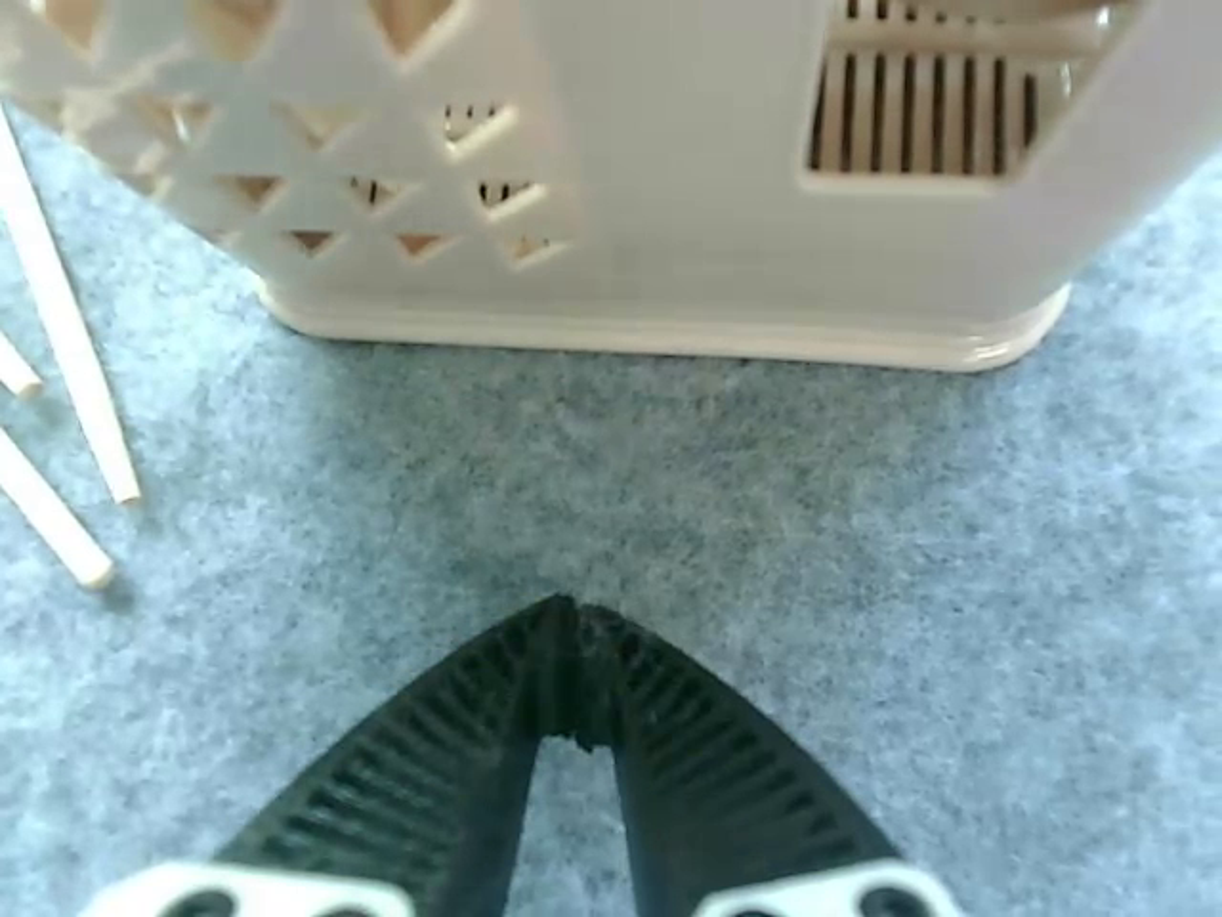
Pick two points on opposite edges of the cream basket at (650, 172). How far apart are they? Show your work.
Actual size ~ 12.4 cm
Edge pixels: (126, 185), (1177, 185)
Apparent size = 1177 - 126 = 1051 px
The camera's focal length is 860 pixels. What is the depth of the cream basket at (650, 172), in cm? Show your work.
Distance = focal length * actual size / apparent size = 860 * 12.4 / 1051 = 10.1 cm
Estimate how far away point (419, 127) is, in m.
0.09
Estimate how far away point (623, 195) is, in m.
0.10
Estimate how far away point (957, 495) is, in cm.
14.1
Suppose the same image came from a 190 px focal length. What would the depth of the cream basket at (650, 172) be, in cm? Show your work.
Distance = focal length * actual size / apparent size = 190 * 12.4 / 1051 = 2.2 cm
